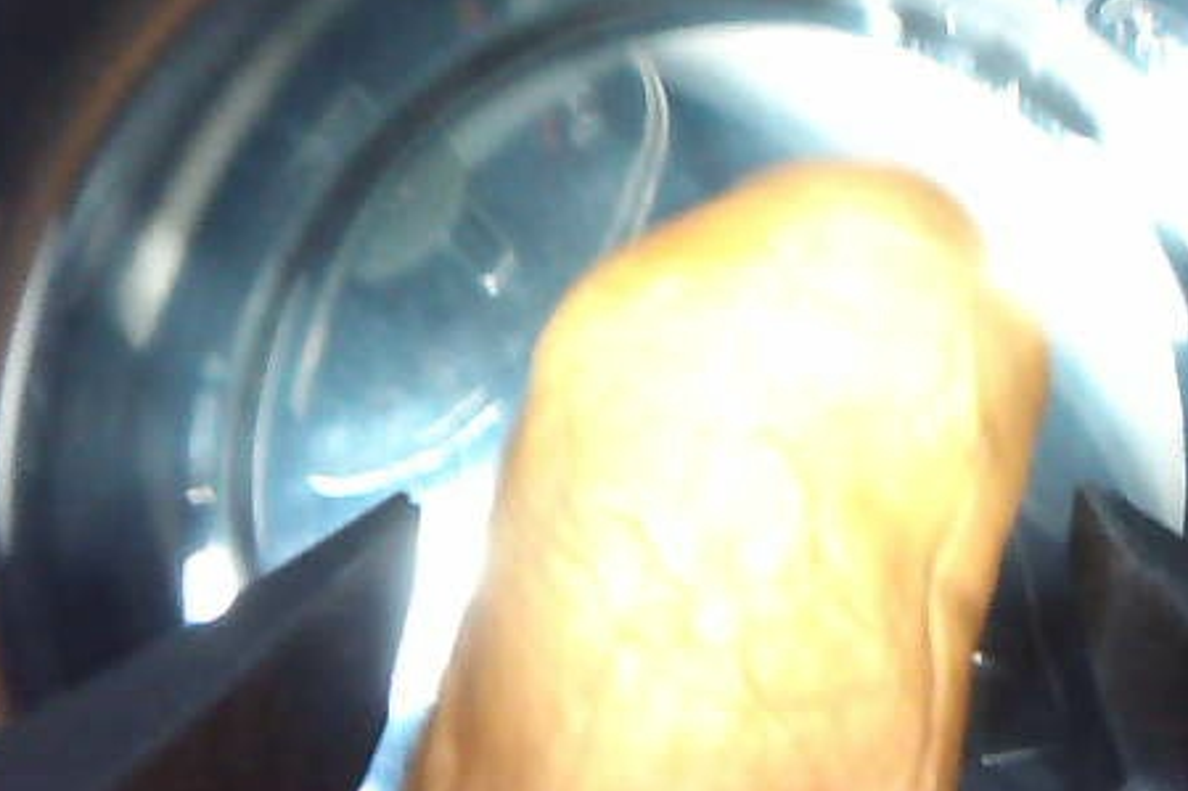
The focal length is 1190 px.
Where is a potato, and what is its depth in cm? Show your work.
Position in the image: (758, 498)
Opposite edges: (499, 490), (986, 603)
Apparent size = √((986 − 499)² + (603 − 490)²) = 500 px
Actual size ≈ 4.2 cm
Depth = focal length × actual size ÷ apparent size = 1190 × 4.2 ÷ 500 = 10.0 cm
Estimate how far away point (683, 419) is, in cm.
9.8
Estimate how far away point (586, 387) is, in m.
0.101
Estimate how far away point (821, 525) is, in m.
0.094
